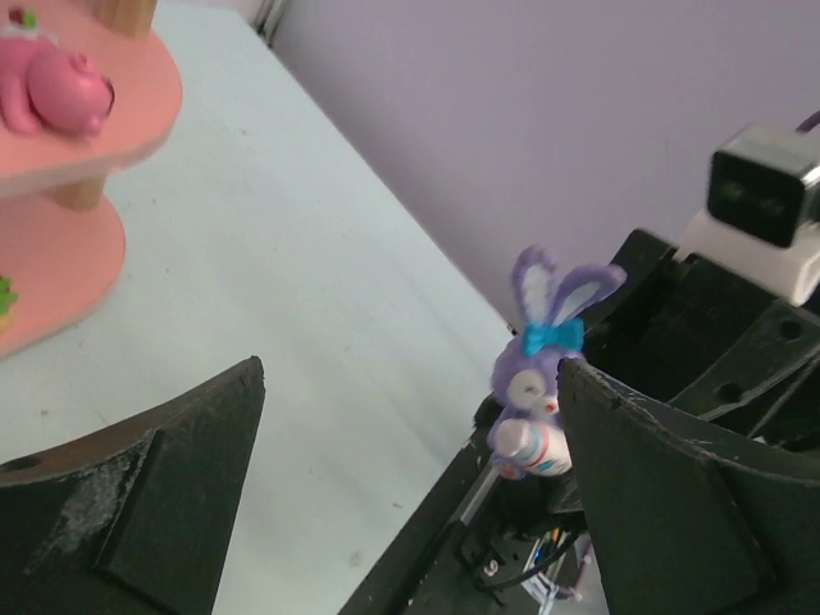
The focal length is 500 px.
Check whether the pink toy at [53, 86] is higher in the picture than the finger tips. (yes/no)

Yes.

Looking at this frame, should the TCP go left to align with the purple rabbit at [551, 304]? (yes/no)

No.

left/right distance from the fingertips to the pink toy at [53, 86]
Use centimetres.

left: 15.8

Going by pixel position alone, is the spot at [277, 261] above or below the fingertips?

Above.

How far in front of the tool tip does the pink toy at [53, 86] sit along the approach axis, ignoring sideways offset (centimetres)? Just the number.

13.7

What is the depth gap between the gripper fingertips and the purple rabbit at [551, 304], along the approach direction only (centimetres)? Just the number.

3.4

